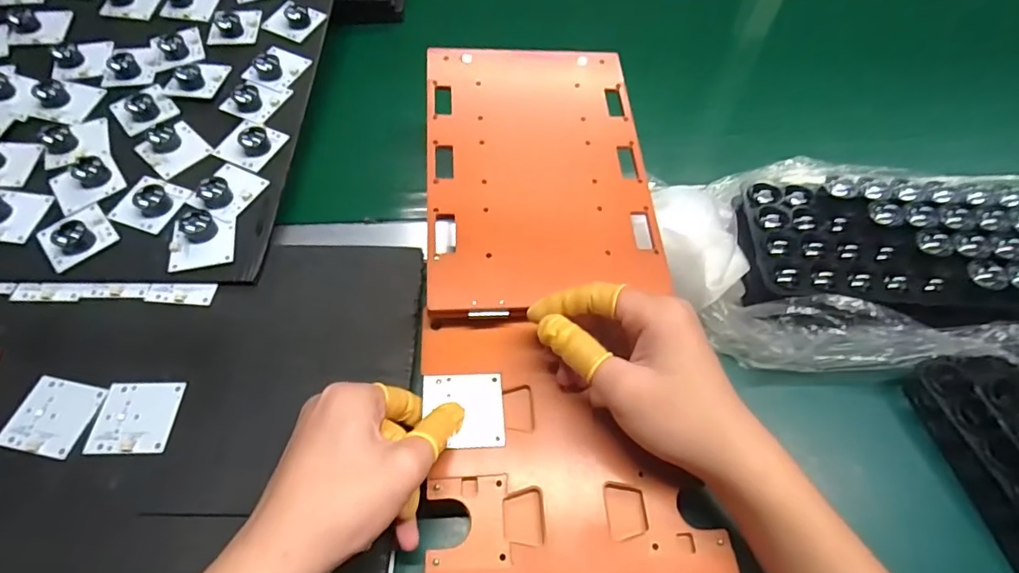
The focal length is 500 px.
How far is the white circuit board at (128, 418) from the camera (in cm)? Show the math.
Endpoints: (82, 453), (185, 383)
Physical size ≈ 7.7 cm
Size in the image = √((185 − 82)² + (453 − 383)²) = 125 px
Distance from the camera = focal length × physical size / size in the image = 500 × 7.7 / 125 = 30.8 cm
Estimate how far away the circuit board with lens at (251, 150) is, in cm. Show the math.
Endpoints: (212, 153), (290, 137)
Physical size ≈ 6.6 cm
Size in the image = √((290 − 212)² + (153 − 137)²) = 80 px
Distance from the camera = focal length × physical size / size in the image = 500 × 6.6 / 80 = 41.2 cm
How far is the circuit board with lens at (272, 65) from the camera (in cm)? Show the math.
Endpoints: (241, 77), (312, 61)
Physical size ≈ 6.7 cm
Size in the image = √((312 − 241)² + (77 − 61)²) = 73 px
Distance from the camera = focal length × physical size / size in the image = 500 × 6.7 / 73 = 45.9 cm
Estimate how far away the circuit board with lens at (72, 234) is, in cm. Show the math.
Endpoints: (45, 255), (108, 220)
Physical size ≈ 5.4 cm
Size in the image = √((108 − 45)² + (255 − 220)²) = 72 px
Distance from the camera = focal length × physical size / size in the image = 500 × 5.4 / 72 = 37.5 cm
